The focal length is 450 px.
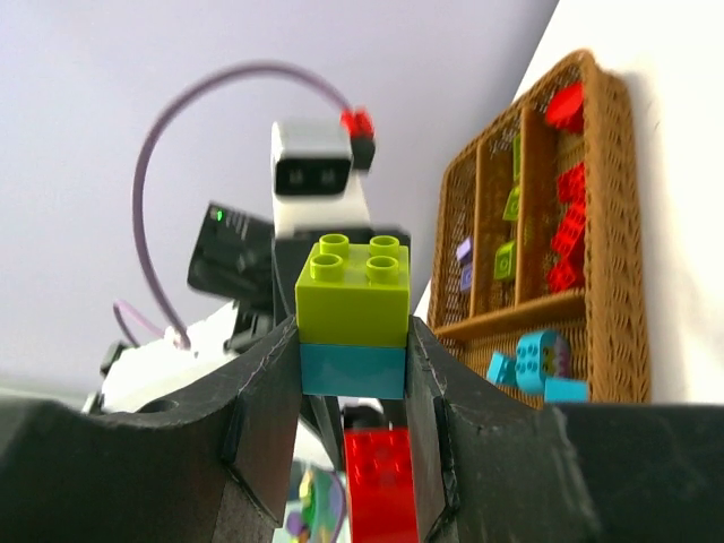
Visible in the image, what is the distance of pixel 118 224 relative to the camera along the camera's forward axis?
2.394 ft

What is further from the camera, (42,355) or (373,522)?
(42,355)

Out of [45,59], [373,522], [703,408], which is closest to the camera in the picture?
[703,408]

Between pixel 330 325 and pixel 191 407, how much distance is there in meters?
0.055

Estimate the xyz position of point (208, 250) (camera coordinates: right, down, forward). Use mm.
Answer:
(-114, -13, 312)

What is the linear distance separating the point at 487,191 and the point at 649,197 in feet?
0.698

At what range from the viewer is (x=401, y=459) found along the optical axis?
170 millimetres

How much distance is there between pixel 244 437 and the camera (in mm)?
75

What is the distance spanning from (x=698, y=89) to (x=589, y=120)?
8.7 cm

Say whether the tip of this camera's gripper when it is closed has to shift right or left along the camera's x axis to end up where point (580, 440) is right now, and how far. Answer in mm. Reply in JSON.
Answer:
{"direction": "right", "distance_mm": 21}

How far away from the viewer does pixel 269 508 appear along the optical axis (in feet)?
0.303

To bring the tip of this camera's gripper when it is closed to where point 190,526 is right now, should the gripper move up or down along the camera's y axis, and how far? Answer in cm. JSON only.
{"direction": "down", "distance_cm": 1.8}

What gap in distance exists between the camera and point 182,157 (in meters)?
0.697

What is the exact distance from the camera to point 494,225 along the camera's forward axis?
22.58 inches

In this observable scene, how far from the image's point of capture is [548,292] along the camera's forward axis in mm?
465

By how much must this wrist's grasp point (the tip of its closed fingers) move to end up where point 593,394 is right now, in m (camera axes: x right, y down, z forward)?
(0.173, 0.076, 0.182)

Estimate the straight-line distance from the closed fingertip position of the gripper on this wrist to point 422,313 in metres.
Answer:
0.643

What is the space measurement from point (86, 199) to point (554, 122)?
697 millimetres

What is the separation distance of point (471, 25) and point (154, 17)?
1.510 feet

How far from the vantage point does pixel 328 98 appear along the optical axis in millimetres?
692

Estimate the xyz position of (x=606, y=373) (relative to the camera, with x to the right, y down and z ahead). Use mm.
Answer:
(178, 79, 332)

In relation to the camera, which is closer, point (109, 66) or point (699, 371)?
point (699, 371)

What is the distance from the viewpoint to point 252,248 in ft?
1.050

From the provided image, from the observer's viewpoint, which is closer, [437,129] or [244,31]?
[244,31]

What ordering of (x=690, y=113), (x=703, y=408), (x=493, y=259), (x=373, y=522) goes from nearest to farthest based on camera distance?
(x=703, y=408)
(x=373, y=522)
(x=690, y=113)
(x=493, y=259)

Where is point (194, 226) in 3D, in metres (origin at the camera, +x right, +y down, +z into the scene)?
(-0.300, -0.072, 0.753)

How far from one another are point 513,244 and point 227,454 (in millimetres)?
504
